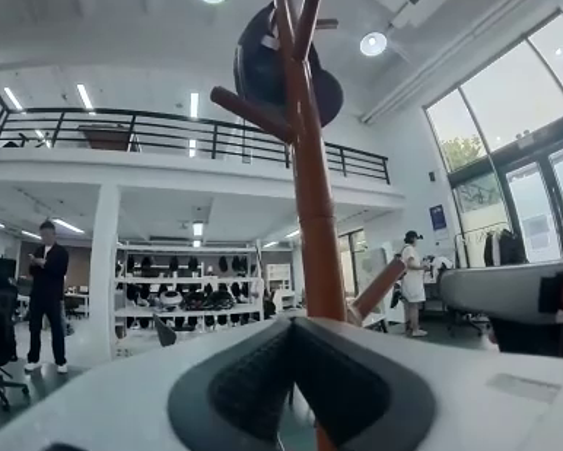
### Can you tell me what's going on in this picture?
It's a wide-angle view of a bright, high-ceilinged workspace with an upper balcony, a reddish-brown wooden stand in front, shelves of dark items behind it, and people standing on either side.

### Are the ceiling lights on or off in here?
The ceiling lights are on.

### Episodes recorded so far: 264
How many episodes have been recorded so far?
So far, 264 episodes have been recorded.

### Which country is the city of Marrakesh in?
Marrakesh is in Morocco.

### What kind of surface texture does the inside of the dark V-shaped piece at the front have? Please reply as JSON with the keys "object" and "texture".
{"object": "dark V-shaped piece", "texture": "bumpy, with small repeated raised marks"}

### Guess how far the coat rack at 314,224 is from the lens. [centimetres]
18 centimeters.

